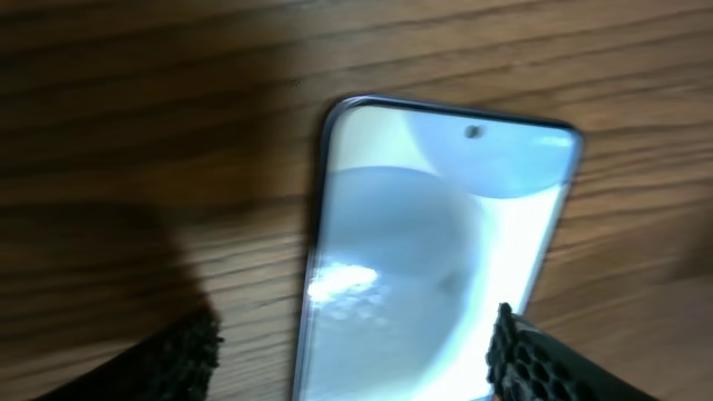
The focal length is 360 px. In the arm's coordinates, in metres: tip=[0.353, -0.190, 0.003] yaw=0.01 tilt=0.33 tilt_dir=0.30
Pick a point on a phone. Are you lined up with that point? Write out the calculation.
Phone: pixel (443, 179)
Spot straight below the gripper: (345, 310)
Gap right in the picture: about 0.025 m
Gap up in the picture: about 0.038 m
Picture right, in the arm's axes = (cos(yaw), sin(yaw)) = (cos(0.01), sin(0.01)) = (1.000, 0.010)
Picture up, in the arm's axes = (-sin(yaw), cos(yaw)) = (-0.010, 1.000)
Move = gap right * picture right + gap up * picture up = 0.025 * (1.000, 0.010) + 0.038 * (-0.010, 1.000) = (0.025, 0.038) m
Goal = tip + move = (0.353, -0.190) + (0.025, 0.038) = (0.378, -0.152) m
Length of the move = sqrt(0.025^2 + 0.038^2) = 0.045 m
Lined up (within 0.02 m)? 0.045 >= 0.02, so no
